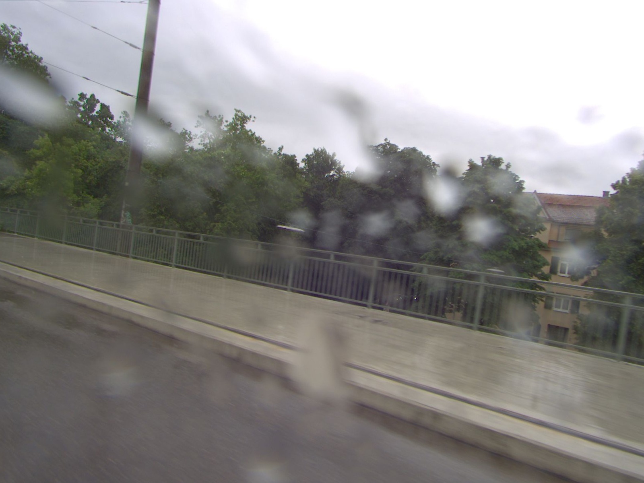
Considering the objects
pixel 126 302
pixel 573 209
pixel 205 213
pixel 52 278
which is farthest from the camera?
pixel 573 209

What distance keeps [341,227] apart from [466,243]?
15050 mm

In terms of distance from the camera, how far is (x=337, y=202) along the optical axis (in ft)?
134

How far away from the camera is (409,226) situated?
36.8 meters

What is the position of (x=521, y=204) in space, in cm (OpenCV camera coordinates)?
(1371, -246, 2662)

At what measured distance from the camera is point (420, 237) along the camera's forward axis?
39.7 metres

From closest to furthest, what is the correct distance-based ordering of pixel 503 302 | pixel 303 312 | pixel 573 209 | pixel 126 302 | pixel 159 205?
1. pixel 126 302
2. pixel 303 312
3. pixel 159 205
4. pixel 503 302
5. pixel 573 209

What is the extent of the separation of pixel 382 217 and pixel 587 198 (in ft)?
72.7

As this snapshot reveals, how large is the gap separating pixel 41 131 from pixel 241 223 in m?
16.9

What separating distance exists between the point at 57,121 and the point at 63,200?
846 centimetres

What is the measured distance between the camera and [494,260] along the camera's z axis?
25.3 meters

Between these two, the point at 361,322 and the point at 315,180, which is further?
the point at 315,180

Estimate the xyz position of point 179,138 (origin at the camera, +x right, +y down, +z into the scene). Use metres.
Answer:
(-12.06, -8.41, 34.76)

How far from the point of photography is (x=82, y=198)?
2492cm

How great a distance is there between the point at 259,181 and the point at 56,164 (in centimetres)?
1277

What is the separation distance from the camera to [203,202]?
1135 inches

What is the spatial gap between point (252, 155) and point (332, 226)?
10.2 metres

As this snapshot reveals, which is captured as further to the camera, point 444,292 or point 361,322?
point 444,292

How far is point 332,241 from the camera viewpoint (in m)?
39.9

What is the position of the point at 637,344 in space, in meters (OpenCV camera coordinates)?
(19.15, 6.01, 23.00)

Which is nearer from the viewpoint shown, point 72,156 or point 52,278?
point 52,278

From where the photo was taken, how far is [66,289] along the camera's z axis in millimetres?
7691

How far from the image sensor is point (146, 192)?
78.8ft
